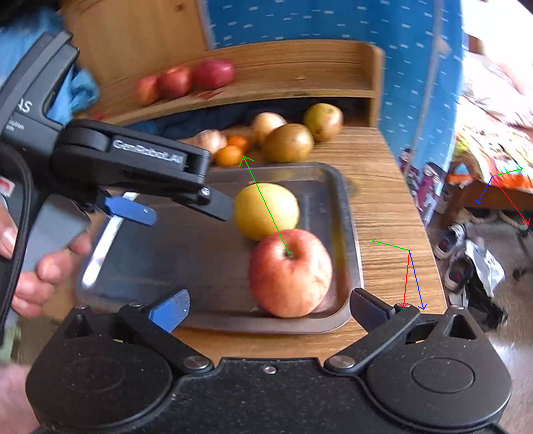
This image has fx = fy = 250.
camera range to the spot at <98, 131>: 8.5 centimeters.
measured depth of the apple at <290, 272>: 16.2 centimeters.
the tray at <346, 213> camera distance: 23.9 centimeters.
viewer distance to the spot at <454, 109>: 32.8 centimeters.
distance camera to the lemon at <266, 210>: 21.5 centimeters.
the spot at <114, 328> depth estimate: 7.3 centimeters.
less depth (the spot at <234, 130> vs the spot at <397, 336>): The spot at <397, 336>.
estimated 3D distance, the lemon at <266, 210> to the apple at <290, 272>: 7.1 centimeters.
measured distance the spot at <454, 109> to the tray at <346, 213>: 35.5 centimeters.
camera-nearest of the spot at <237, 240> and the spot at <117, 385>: The spot at <117, 385>.
